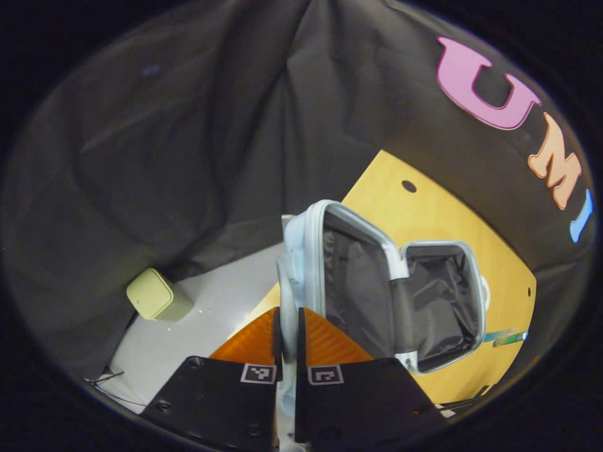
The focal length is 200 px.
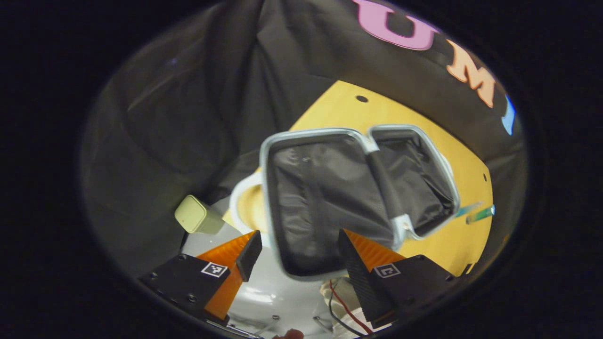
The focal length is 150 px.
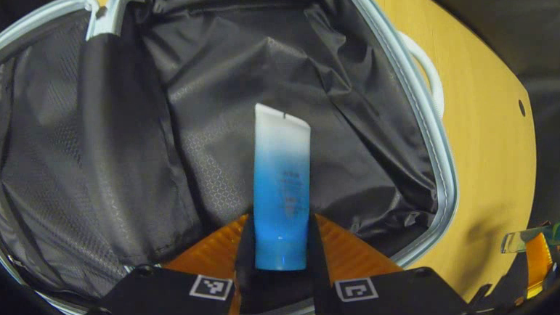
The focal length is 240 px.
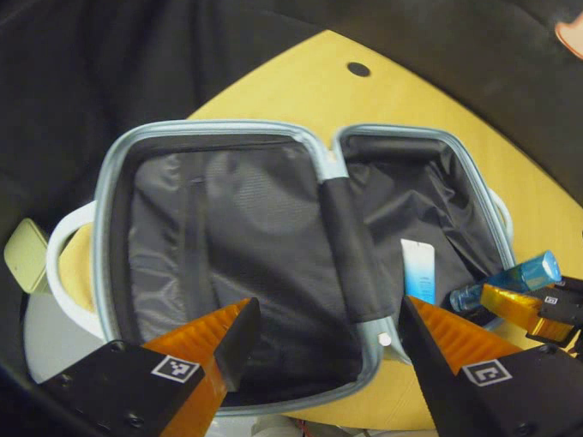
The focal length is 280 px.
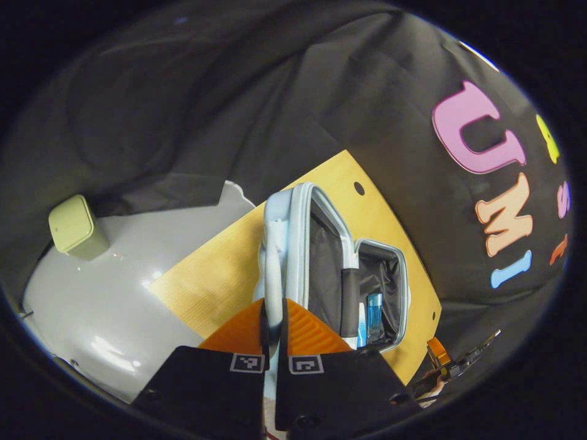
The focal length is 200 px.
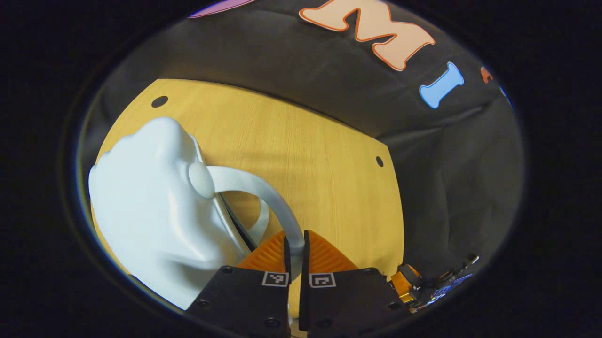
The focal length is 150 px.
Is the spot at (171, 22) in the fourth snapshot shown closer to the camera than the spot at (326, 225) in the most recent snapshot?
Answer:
nope
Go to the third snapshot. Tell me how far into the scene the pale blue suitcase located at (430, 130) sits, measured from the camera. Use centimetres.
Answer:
approx. 15.8 cm
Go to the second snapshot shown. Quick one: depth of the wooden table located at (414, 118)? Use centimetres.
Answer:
approx. 48.5 cm
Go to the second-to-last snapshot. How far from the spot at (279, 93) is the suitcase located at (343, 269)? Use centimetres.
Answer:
approx. 71.9 cm
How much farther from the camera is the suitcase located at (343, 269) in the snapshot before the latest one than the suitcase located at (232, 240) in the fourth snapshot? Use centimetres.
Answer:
11.1 cm
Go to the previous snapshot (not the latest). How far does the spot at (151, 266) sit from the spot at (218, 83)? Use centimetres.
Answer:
approx. 89.4 cm
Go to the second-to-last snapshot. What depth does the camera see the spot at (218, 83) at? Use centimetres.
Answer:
approx. 39.2 cm
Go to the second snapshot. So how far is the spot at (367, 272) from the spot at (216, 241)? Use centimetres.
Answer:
approx. 107.7 cm
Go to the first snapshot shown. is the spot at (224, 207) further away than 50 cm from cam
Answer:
yep
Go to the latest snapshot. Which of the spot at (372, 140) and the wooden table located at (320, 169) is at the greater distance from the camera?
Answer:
the spot at (372, 140)
